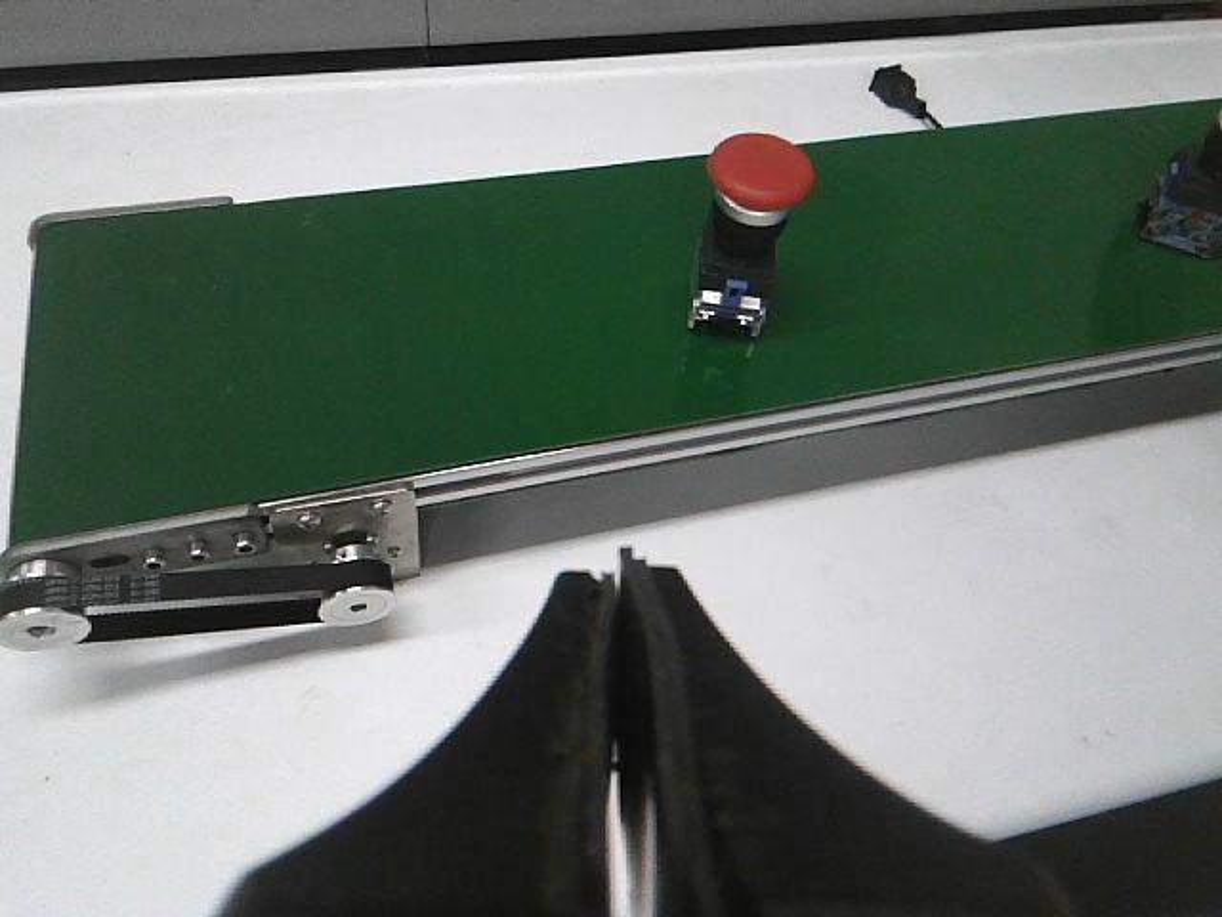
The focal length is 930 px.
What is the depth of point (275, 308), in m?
0.373
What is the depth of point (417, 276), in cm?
39.0
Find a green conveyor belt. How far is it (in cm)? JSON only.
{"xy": [249, 352], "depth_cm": 35.9}
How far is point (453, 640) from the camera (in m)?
0.371
